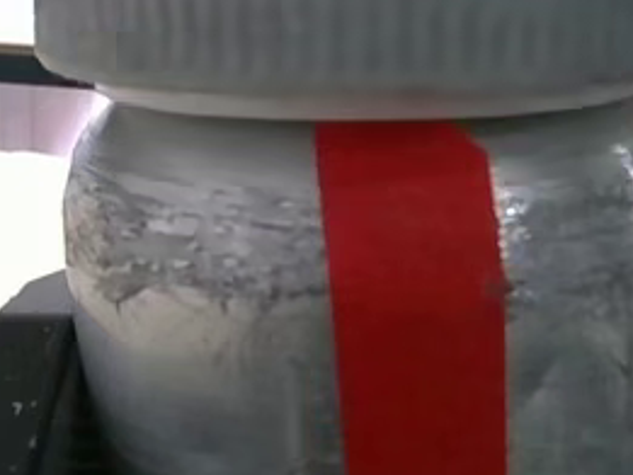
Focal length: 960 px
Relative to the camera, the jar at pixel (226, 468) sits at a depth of 6 cm.
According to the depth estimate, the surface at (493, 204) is 6 cm from the camera.
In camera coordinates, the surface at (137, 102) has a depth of 6 cm.
